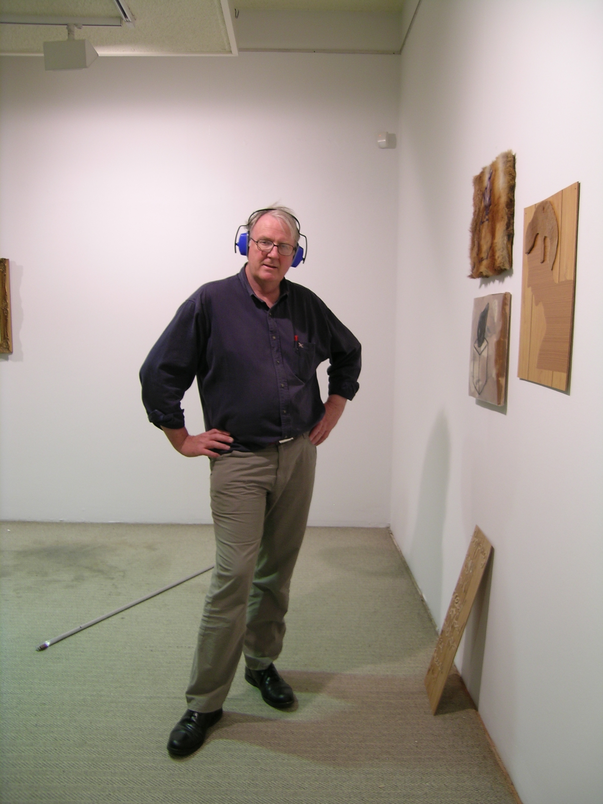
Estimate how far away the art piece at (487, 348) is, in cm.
223.3
